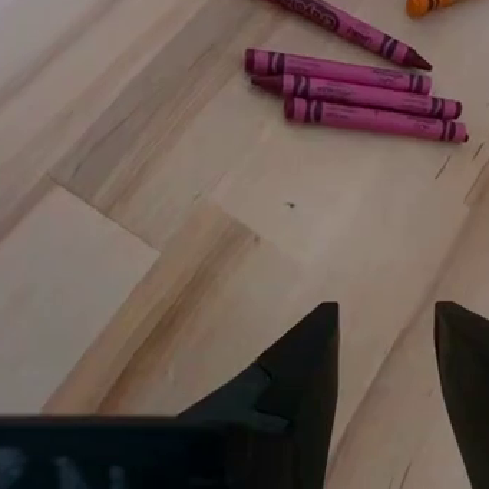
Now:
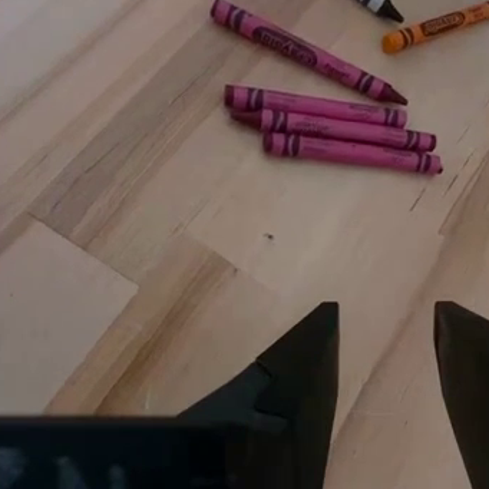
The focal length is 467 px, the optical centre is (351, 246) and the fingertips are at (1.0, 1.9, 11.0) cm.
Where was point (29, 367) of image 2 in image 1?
[53, 332]
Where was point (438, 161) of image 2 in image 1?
[463, 129]
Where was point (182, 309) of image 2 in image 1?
[205, 276]
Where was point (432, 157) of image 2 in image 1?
[457, 124]
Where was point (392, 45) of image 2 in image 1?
[416, 8]
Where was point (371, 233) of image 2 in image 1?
[394, 203]
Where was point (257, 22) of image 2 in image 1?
out of view
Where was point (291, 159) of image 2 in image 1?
[313, 126]
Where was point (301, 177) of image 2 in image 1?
[324, 143]
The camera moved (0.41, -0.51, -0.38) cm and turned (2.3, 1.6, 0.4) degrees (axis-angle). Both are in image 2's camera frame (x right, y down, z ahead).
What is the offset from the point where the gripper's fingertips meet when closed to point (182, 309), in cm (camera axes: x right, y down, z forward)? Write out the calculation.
Same point in image 1: (205, 276)
Lens distortion: small
Without the rotation = (205, 276) rotated by (-2.3, -1.6, -0.4) degrees = (190, 296)
Disparity in y = 296 − 309 = -13 px
Pixels from centre = 296 − 246 = 50 px
Depth = (focal length × move down − pixels from centre × move ahead) ÷ disparity = (467 × (-0.51) − 50 × (-0.38)) ÷ (-13) = (-238.17 − (-19)) ÷ (-13) = -219.17 ÷ (-13) = 16.9 cm
Right of the camera = (x − centre x) × depth ÷ focal length = (182 − 351) × 16.9 ÷ 467 = -6.1 cm
Down from the camera = (y − centre y) × depth ÷ focal length = (309 − 246) × 16.9 ÷ 467 = 2.3 cm
Offset = (right, down, depth) − fingertips = (-6.1, 2.3, 16.9) − (1.0, 1.9, 11.0) = (-7.1, 0.4, 5.9) cm
Would closing now pinch that exact spot? no
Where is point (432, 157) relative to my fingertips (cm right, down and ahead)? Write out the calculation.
Same point in image 1: (457, 124)
Lens distortion: small
Without the rotation = (457, 124) rotated by (-2.3, -1.6, -0.4) degrees = (442, 144)
Disparity in y = 144 − 157 = -13 px
Pixels from centre = 144 − 246 = -102 px
Depth = (focal length × move down − pixels from centre × move ahead) ÷ disparity = (467 × (-0.51) − (-102) × (-0.38)) ÷ (-13) = (-238.17 − 38.76) ÷ (-13) = -276.93 ÷ (-13) = 21.3 cm
Right of the camera = (x − centre x) × depth ÷ focal length = (432 − 351) × 21.3 ÷ 467 = 3.7 cm
Down from the camera = (y − centre y) × depth ÷ focal length = (157 − 246) × 21.3 ÷ 467 = -4.1 cm
Offset = (right, down, depth) − fingertips = (3.7, -4.1, 21.3) − (1.0, 1.9, 11.0) = (2.7, -6.0, 10.3) cm
Would closing now pinch that exact spot? no
